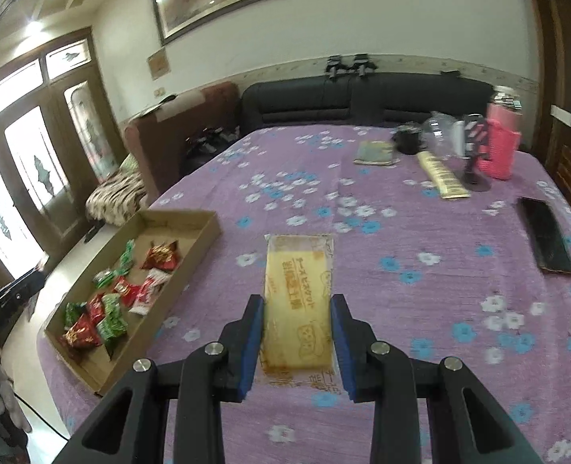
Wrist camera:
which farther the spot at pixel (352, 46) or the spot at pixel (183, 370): the spot at pixel (352, 46)
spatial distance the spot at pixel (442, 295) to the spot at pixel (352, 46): 168.2cm
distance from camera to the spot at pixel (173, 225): 40.7cm
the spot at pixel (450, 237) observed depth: 27.3cm
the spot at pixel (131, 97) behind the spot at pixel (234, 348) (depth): 218.0cm
